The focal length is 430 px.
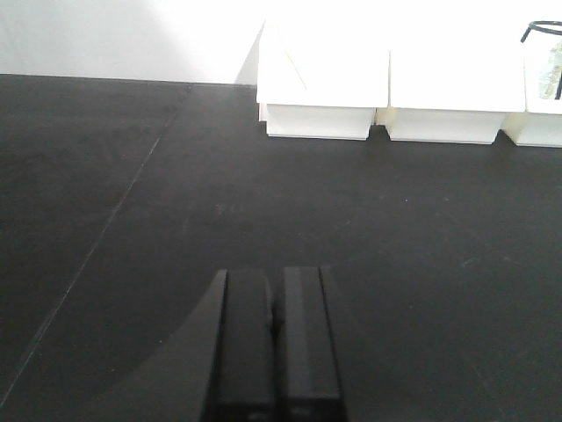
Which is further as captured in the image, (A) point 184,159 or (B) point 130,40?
(B) point 130,40

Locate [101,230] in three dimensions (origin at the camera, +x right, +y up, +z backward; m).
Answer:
(-0.150, -0.034, -0.385)

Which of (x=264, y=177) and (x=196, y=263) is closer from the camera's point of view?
(x=196, y=263)

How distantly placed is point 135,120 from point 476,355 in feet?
1.588

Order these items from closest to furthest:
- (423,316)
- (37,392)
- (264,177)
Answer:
(37,392), (423,316), (264,177)

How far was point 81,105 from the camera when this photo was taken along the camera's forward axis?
628mm

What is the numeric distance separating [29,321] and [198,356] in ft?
0.904

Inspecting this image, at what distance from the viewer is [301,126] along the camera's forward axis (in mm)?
547

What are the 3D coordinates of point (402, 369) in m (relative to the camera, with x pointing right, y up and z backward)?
(0.081, -0.111, -0.274)

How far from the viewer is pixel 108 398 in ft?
0.215

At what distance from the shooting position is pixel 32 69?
0.740m

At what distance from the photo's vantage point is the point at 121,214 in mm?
406

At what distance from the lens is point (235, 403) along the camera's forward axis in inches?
2.91

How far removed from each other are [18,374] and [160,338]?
0.276 feet

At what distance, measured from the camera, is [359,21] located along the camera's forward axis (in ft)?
2.181

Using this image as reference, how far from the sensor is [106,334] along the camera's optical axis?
0.292 meters

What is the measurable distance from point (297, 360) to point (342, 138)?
49.2 cm

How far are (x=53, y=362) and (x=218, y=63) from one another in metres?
0.556

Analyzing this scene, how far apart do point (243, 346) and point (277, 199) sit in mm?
348

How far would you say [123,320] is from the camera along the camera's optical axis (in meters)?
0.302

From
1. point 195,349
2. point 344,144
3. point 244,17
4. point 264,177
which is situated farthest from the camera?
point 244,17

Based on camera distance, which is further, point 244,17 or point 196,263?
point 244,17

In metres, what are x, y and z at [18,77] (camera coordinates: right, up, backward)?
(-0.420, 0.188, -0.725)
